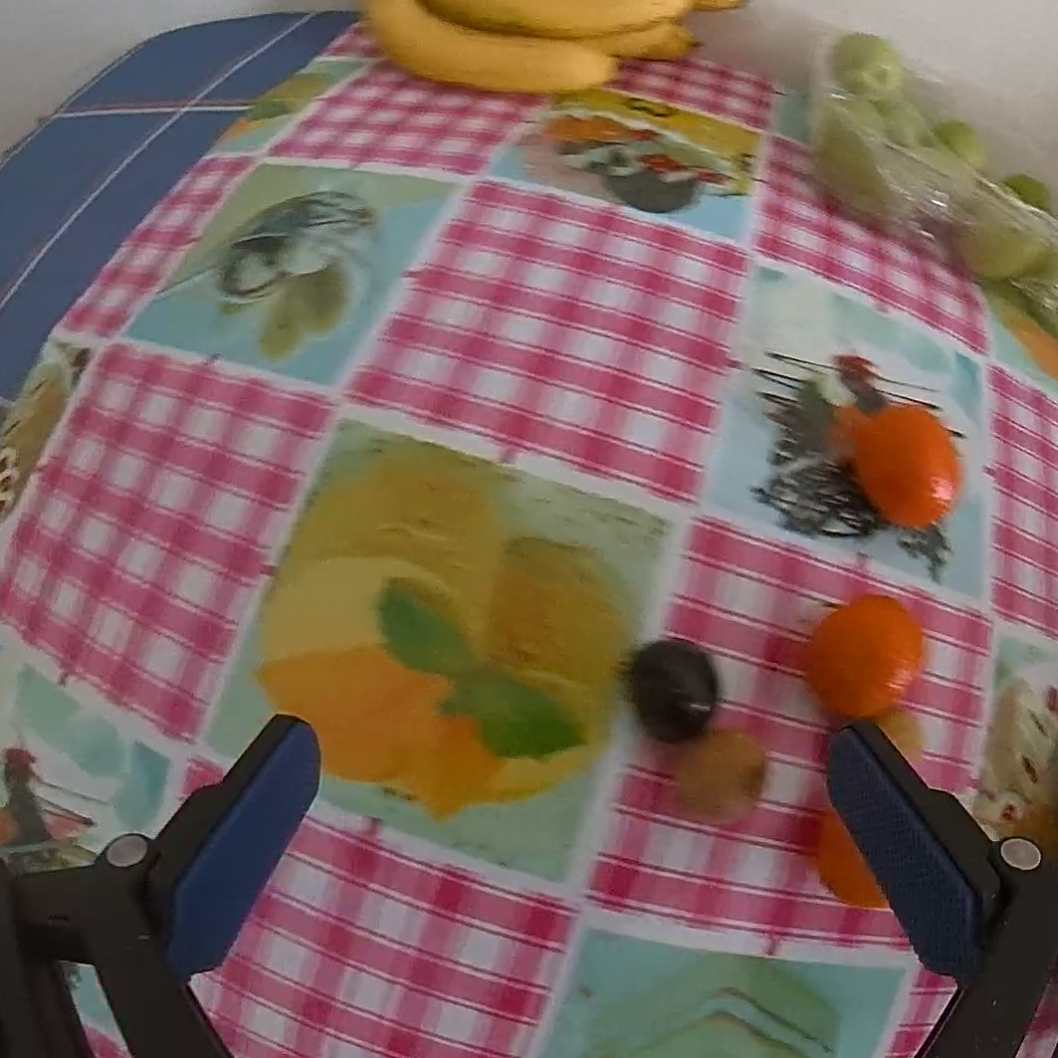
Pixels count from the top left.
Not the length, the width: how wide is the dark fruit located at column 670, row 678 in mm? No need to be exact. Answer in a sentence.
The estimated width of the dark fruit located at column 670, row 678 is 23 mm.
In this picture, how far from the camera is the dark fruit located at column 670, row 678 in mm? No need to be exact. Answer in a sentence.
In this image, the depth of the dark fruit located at column 670, row 678 is roughly 149 mm.
